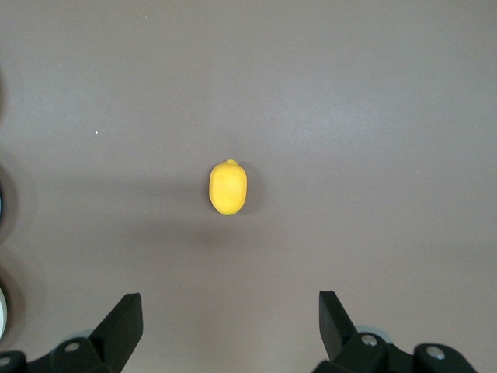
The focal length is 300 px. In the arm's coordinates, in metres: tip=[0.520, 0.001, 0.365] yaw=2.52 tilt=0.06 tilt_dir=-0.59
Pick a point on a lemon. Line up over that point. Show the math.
Lemon: at (228, 176)
Where the gripper would land: (255, 196)
Offset right in the picture: about -0.041 m
Offset up in the picture: about 0.040 m
Picture right, in the arm's axes = (cos(yaw), sin(yaw)) = (cos(2.52), sin(2.52)) = (-0.813, 0.582)
Picture up, in the arm's axes = (-sin(yaw), cos(yaw)) = (-0.582, -0.813)
Move = offset right * picture right + offset up * picture up = -0.041 * (-0.813, 0.582) + 0.040 * (-0.582, -0.813) = (0.010, -0.056) m
New position = tip + move = (0.520, 0.001) + (0.010, -0.056) = (0.530, -0.055) m
Distance to move = sqrt(0.010^2 + (-0.056)^2) = 0.057 m
Lined up to begin with (within 0.02 m)? 0.057 >= 0.02, so no
